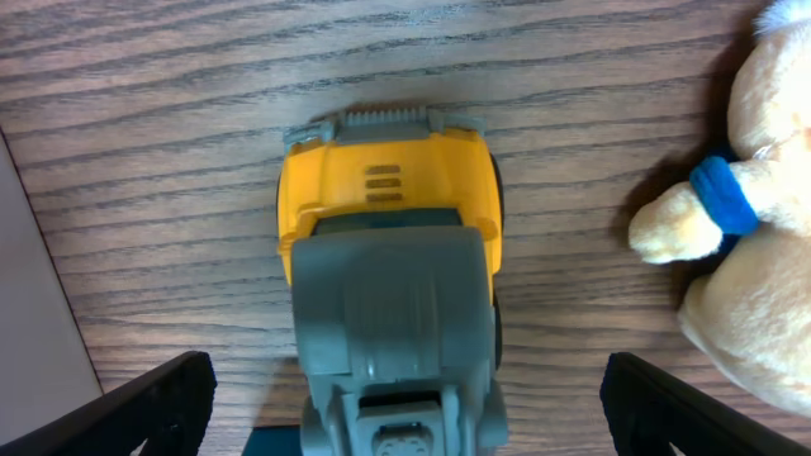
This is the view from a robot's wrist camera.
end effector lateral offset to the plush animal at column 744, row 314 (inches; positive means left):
-3.6
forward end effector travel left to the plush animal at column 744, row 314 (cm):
1.9
